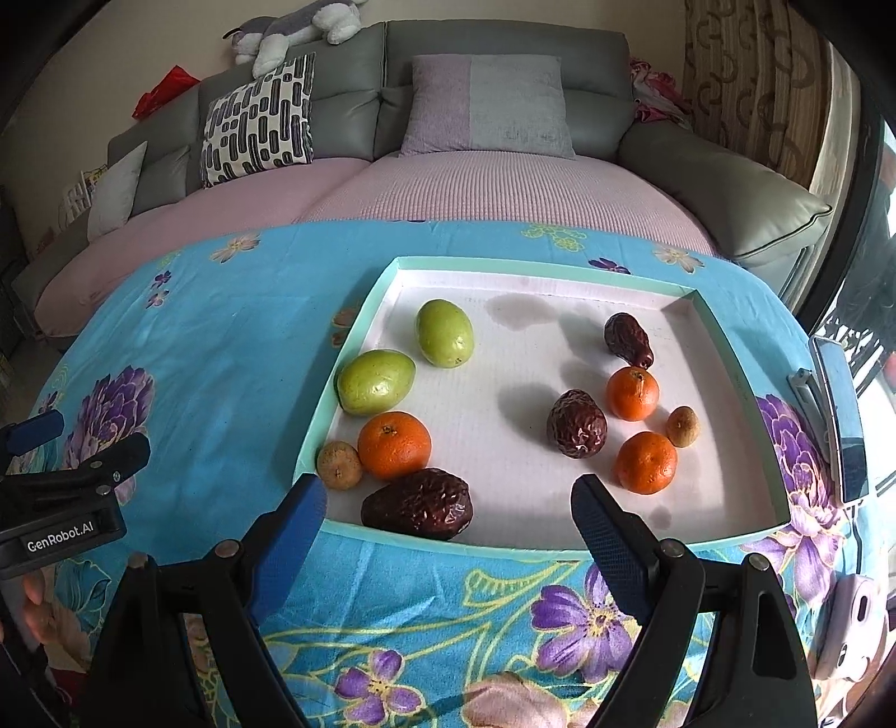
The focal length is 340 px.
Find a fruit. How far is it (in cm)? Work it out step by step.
Location: (395, 446)
Opposite edges: (358, 457), (428, 431)
Span in the image = √((428 - 358)² + (457 - 431)²) = 75 px
Physical span ≈ 3.9 cm
Depth = focal length × physical span / span in the image = 340 × 3.9 / 75 = 17.7 cm
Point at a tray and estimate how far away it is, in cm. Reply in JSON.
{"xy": [729, 360], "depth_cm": 20.7}
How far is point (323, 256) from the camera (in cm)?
35.7
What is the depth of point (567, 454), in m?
0.180
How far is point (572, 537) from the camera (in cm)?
16.1
